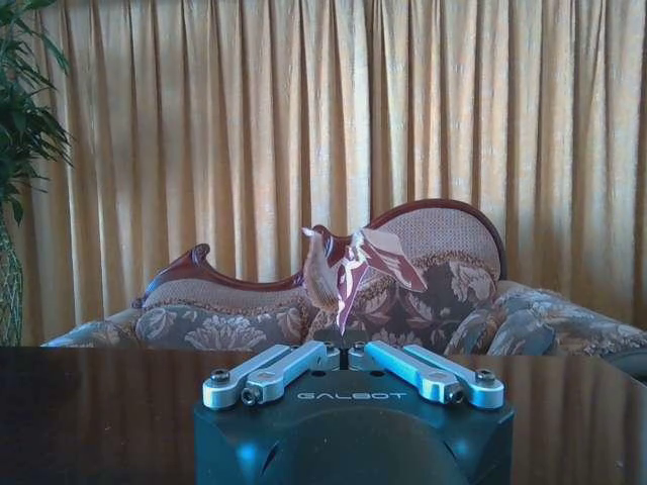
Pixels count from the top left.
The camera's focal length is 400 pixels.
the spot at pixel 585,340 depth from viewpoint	93.4 cm
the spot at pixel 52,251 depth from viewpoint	249.2 cm
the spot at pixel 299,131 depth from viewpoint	229.9 cm
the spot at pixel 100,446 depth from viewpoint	37.8 cm
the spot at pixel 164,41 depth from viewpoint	233.3 cm
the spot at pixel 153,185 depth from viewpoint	242.0 cm
